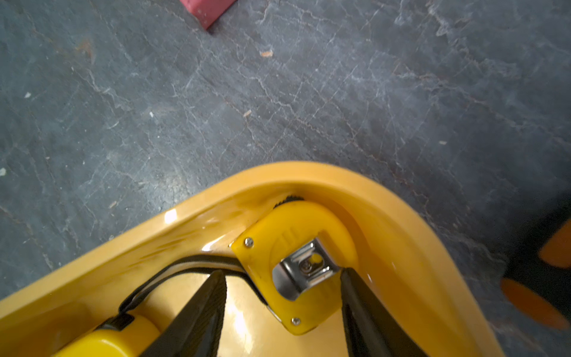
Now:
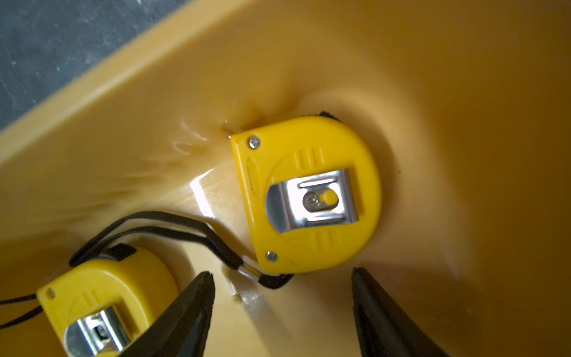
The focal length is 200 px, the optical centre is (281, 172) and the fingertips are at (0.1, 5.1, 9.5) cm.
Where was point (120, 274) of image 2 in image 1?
[119, 343]
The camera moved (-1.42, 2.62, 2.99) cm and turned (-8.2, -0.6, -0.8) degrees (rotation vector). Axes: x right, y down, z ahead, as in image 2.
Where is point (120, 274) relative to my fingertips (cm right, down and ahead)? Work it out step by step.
Same point in image 1: (119, 343)
Lens distortion: small, but non-square pixels can throw off triangulation
Estimated depth ≈ 9.1 cm
Right of the camera ≈ -7.4 cm
Down from the camera ≈ 4.4 cm
From the fingertips = (right, down, depth) - fingertips = (-7.4, 4.4, 9.1) - (0.1, 5.1, 9.5) = (-7.5, -0.7, -0.4) cm
Is that point where the fingertips would close? no
